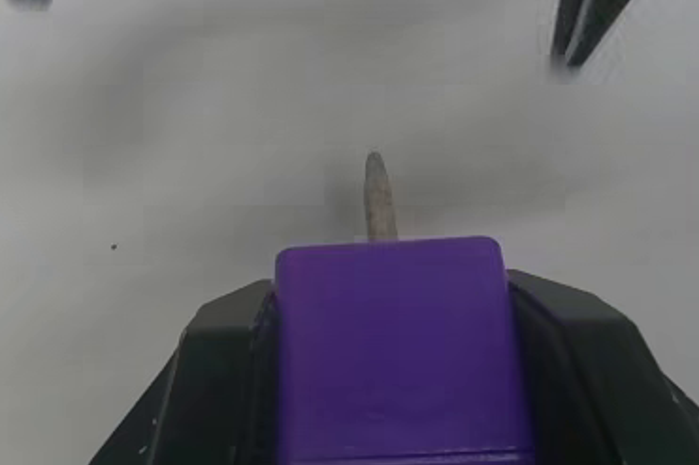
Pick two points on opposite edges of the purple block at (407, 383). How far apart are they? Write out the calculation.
Physical size ≈ 2.7 cm
Endpoints: (280, 389), (522, 378)
Size in pixels = √((522 − 280)² + (389 − 378)²) = 242 px
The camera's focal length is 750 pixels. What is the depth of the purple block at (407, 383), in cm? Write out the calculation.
Distance from the camera = focal length × physical size ÷ size in pixels = 750 × 2.7 ÷ 242 = 8.4 cm
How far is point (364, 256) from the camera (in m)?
0.091
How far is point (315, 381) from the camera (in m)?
0.082
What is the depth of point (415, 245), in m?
0.091
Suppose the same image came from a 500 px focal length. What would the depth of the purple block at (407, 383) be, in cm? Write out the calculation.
Distance from the camera = focal length × physical size ÷ size in pixels = 500 × 2.7 ÷ 242 = 5.6 cm
